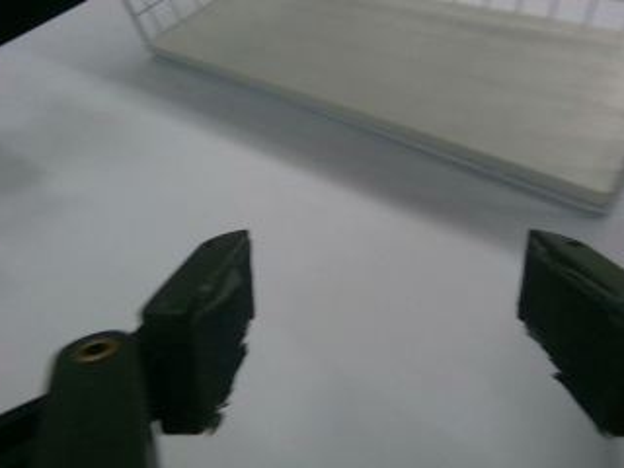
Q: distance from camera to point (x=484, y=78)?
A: Point (x=484, y=78) sits about 26.7 centimeters away.
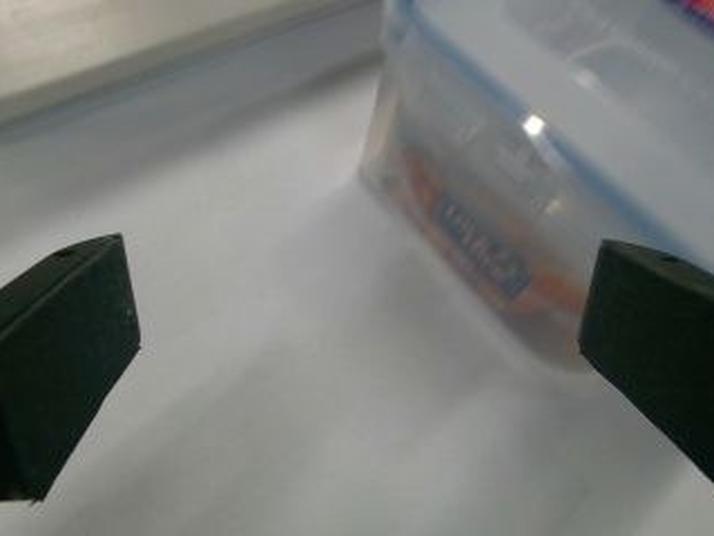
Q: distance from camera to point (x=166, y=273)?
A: Point (x=166, y=273) sits about 14.9 centimeters away.
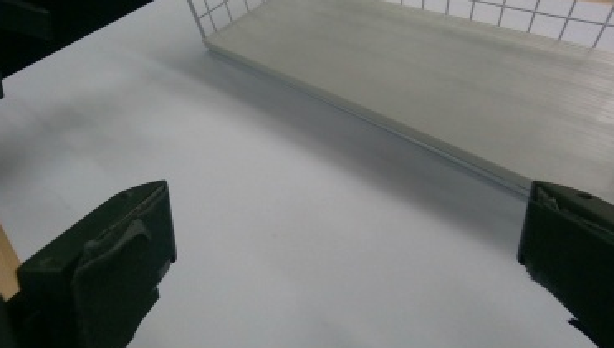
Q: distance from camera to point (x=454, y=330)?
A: Point (x=454, y=330) sits about 18.3 centimeters away.
